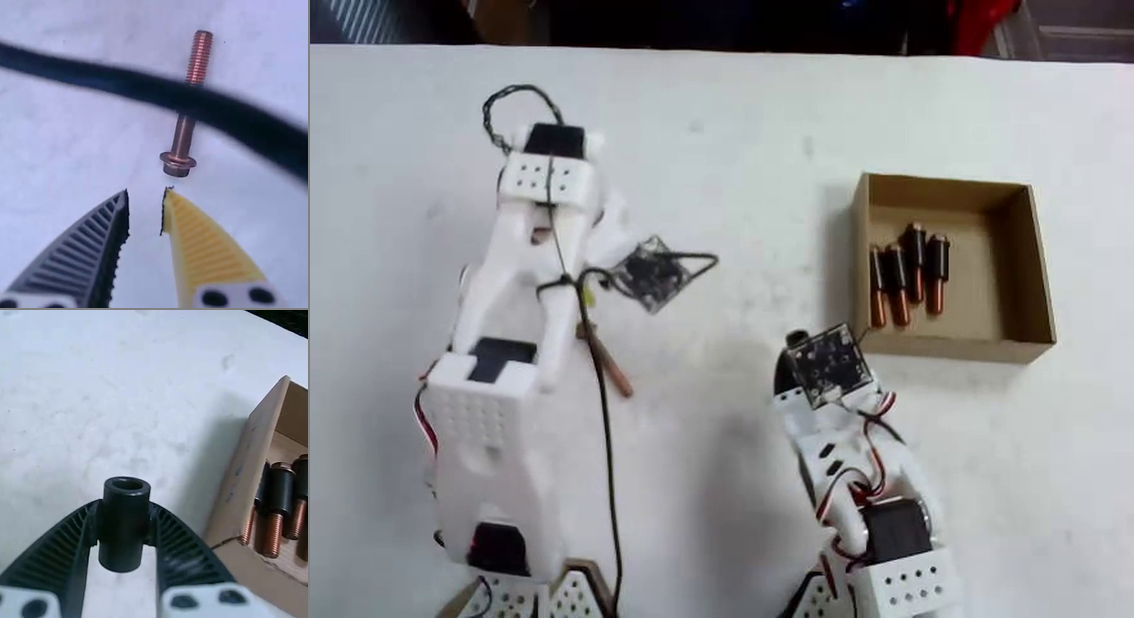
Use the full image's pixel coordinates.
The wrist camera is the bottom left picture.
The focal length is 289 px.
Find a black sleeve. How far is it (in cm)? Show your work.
Pixel: (124, 522)
Opposite edges: (119, 571), (129, 477)
Size in the image = √((129 - 119)² + (571 - 477)²) = 95 px
True size ≈ 4.2 cm
Distance from the camera = focal length × true size / size in the image = 289 × 4.2 / 95 = 12.8 cm
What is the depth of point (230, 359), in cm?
30.8
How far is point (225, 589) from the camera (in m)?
0.080
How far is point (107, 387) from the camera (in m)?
0.252
